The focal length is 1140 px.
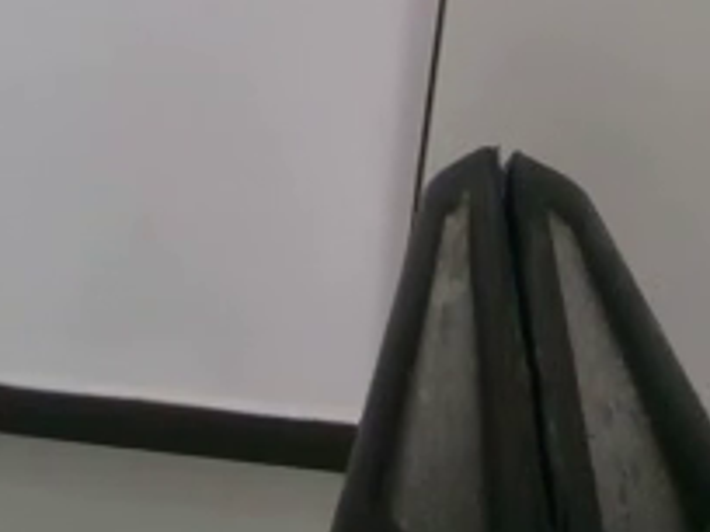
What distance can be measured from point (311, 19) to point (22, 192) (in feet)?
0.633

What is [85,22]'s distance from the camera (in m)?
0.541

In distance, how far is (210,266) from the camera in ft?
2.087

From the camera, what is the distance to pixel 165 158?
1.933 ft

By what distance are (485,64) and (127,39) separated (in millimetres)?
264

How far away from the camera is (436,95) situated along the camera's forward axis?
1.113 feet

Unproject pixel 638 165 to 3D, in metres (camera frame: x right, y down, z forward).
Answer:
(0.090, -0.032, 0.355)

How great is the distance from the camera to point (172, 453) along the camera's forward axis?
73.2 cm

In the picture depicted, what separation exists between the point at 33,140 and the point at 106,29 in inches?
3.23

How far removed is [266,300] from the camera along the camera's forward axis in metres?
0.649

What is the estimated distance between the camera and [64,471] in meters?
0.718

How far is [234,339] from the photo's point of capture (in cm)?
67.2

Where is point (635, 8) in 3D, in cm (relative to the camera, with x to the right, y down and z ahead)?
(8.0, -7.3, 31.9)

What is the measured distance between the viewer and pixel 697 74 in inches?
13.07

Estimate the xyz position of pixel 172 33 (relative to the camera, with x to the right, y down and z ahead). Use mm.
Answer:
(-85, -110, 540)
